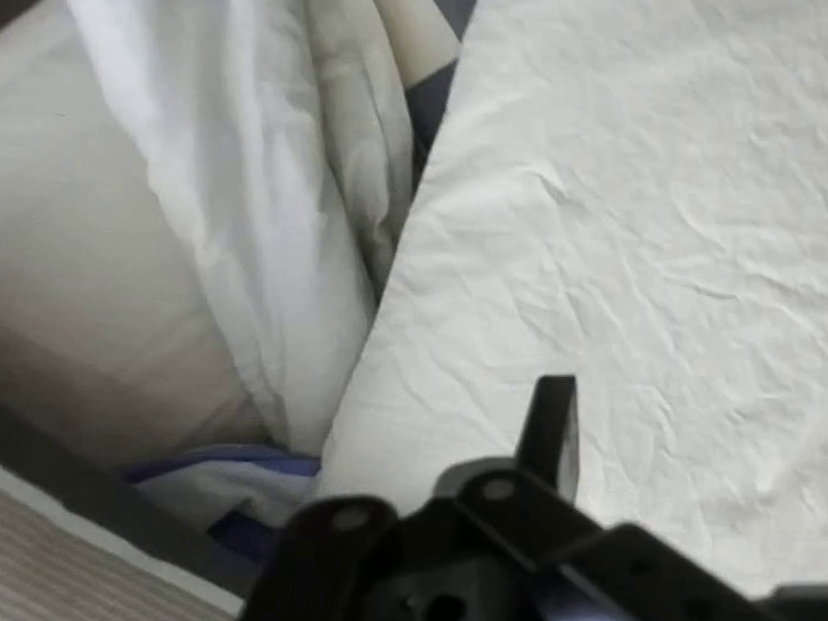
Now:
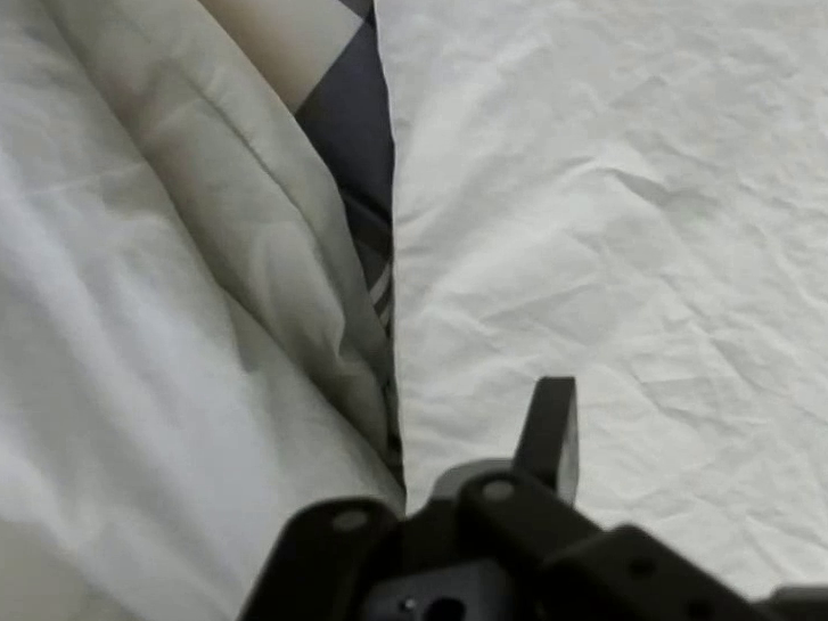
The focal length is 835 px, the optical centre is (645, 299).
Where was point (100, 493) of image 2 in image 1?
[227, 243]
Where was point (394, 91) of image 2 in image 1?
[450, 95]
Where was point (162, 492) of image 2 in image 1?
[256, 256]
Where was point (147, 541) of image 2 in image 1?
[239, 280]
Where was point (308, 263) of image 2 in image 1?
[379, 171]
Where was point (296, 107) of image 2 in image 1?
[408, 86]
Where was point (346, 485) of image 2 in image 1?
[349, 297]
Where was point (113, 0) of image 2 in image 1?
[335, 1]
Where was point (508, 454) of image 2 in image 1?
[434, 311]
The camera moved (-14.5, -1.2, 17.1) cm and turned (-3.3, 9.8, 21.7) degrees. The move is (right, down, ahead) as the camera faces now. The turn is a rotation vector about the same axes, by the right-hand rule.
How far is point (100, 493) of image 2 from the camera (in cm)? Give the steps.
Same point in image 1: (227, 243)
Lens distortion: small
Corrected for the turn = (227, 243) rotated by (3.3, -9.8, -21.7) degrees = (34, 392)
Shift in y = 392 - 493 = -101 px
Pixels from centre = 392 - 299 = 93 px
Depth = (focal length · move down - pixels from centre · move ahead) / shift = (835 · (-1.2) - 93 · 17.1) / (-101) = (-1002 - 1590.3) / (-101) = -2592.3 / (-101) = 25.7 cm
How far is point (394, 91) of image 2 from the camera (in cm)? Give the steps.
Same point in image 1: (450, 95)
Lens distortion: small
Corrected for the turn = (450, 95) rotated by (3.3, -9.8, -21.7) degrees = (213, 151)
Shift in x = 213 - 394 = -181 px
Pixels from centre = 213 - 645 = -432 px
Depth = (focal length · move right - pixels from centre · move ahead) / shift = (835 · (-14.5) - (-432) · 17.1) / (-181) = (-12107.5 - (-7387.2)) / (-181) = -4720.3 / (-181) = 26.1 cm
